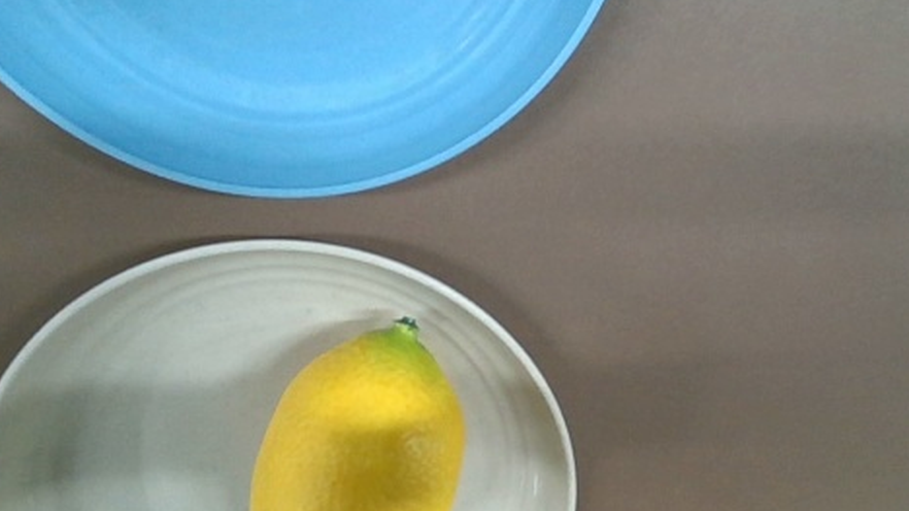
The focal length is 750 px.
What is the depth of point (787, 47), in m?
0.243
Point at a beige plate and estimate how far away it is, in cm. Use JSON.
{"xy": [131, 407], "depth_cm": 24.7}
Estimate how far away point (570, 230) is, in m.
0.254
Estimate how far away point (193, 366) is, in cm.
24.6
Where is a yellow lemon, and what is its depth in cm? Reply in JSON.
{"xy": [356, 465], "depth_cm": 20.7}
